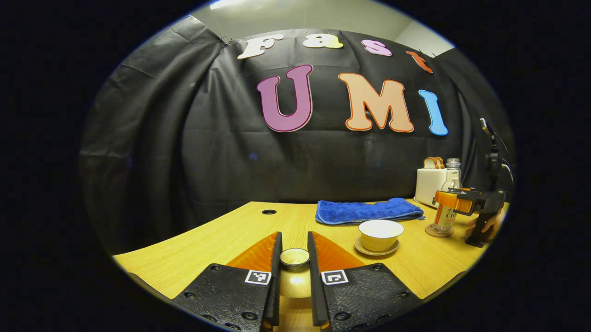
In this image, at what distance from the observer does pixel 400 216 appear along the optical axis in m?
0.307

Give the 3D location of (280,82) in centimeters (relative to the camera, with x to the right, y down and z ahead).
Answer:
(-6.1, -41.8, 52.8)

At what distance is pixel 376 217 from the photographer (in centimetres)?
32.4

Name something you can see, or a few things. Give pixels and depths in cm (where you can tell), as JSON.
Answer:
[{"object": "bottle", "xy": [447, 214]}, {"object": "folded blue cloth", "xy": [367, 211], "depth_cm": 35.7}, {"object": "wooden table", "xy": [221, 245], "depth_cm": 23.7}, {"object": "small white teacup lid", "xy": [294, 257], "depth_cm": 9.5}]

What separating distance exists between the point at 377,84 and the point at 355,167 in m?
0.439

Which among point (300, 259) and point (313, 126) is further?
point (313, 126)

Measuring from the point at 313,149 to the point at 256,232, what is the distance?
0.407 metres

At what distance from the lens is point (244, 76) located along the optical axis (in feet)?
1.978

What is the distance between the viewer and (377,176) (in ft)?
1.770

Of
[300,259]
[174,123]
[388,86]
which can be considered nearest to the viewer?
[300,259]

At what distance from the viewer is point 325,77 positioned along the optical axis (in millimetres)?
517

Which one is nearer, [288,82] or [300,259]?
[300,259]

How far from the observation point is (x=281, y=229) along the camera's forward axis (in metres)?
0.350

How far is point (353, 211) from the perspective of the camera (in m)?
0.363

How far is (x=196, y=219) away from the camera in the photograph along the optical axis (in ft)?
1.745

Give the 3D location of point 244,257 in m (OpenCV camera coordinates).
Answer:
(-0.036, 0.073, 0.083)

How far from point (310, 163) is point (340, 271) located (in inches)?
21.35

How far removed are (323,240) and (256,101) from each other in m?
0.681
